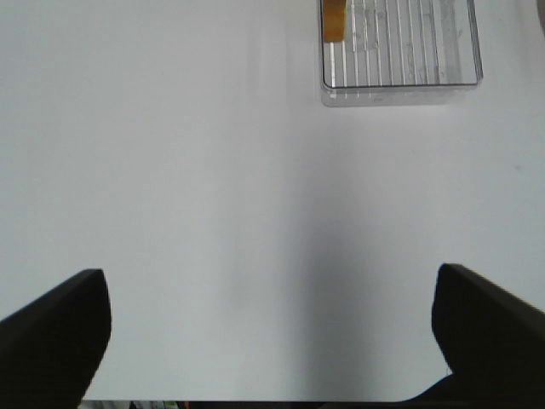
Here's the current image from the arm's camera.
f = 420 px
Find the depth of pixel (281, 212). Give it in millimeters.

Looks like 374 mm.

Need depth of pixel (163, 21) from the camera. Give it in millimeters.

About 417 mm from the camera.

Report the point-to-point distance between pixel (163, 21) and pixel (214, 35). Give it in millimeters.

Roughly 53 mm in a straight line.

